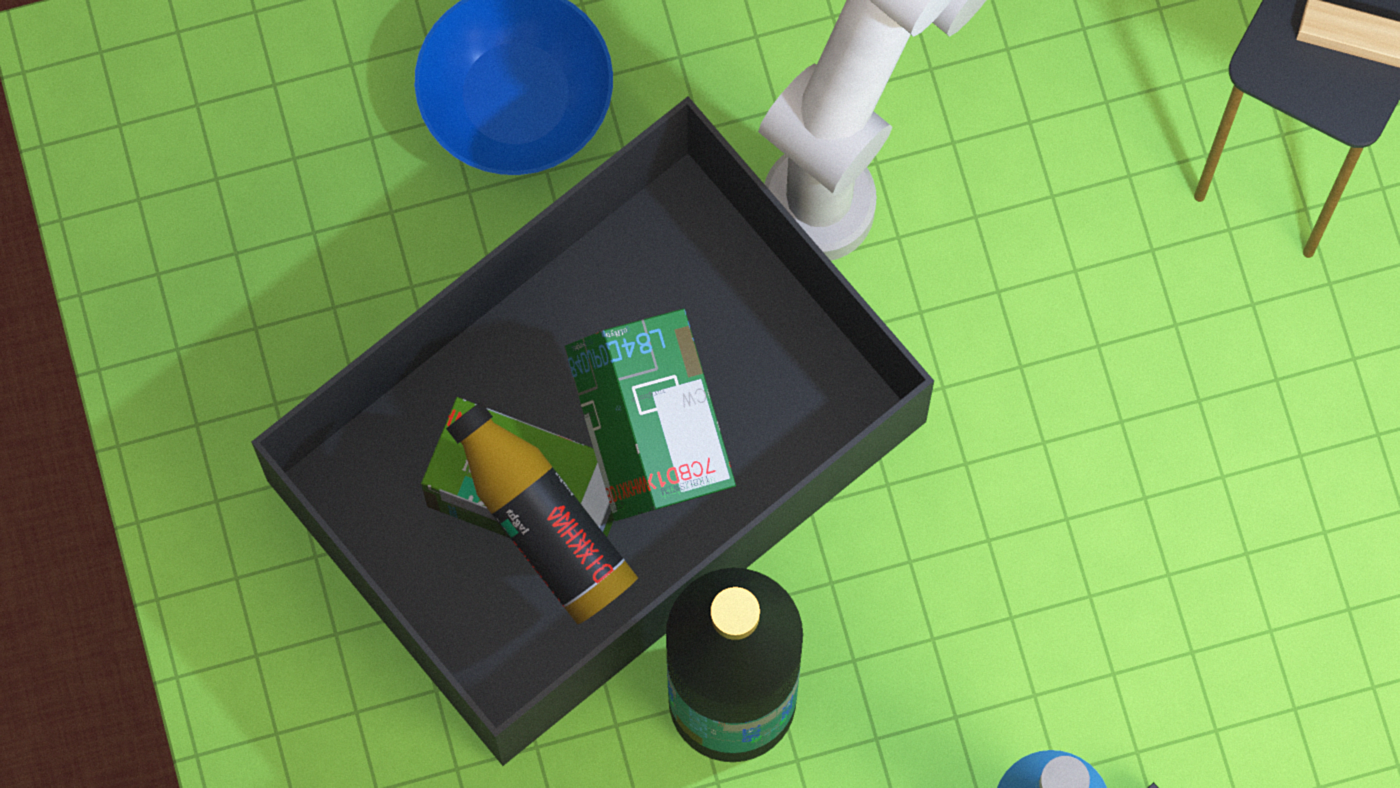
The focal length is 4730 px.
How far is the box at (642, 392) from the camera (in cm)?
314.5
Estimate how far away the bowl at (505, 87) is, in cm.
331.3
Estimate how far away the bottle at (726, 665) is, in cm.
302.3
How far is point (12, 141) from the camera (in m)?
4.097
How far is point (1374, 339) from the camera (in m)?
3.307
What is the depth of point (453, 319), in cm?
326.0
